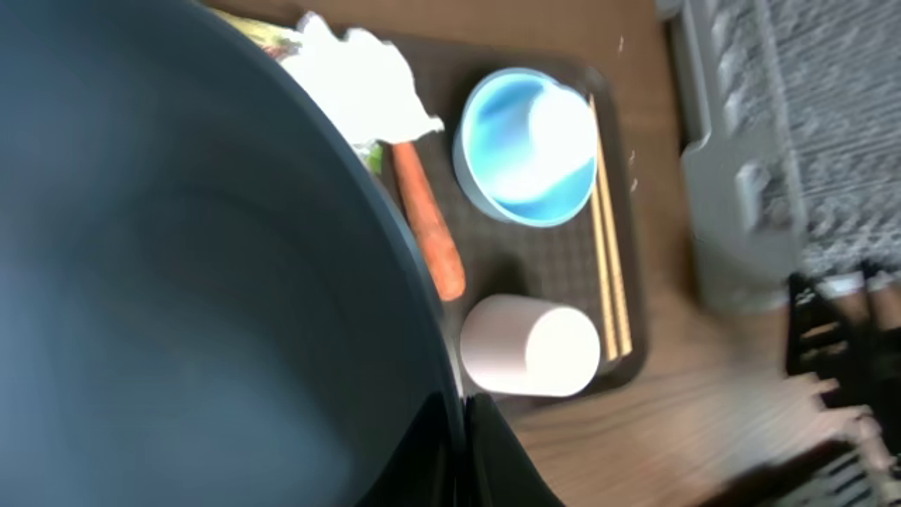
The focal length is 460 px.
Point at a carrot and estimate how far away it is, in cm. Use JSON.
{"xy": [424, 213], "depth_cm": 32.1}
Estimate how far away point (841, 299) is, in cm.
31.5
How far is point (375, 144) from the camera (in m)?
0.322
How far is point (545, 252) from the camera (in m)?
0.388
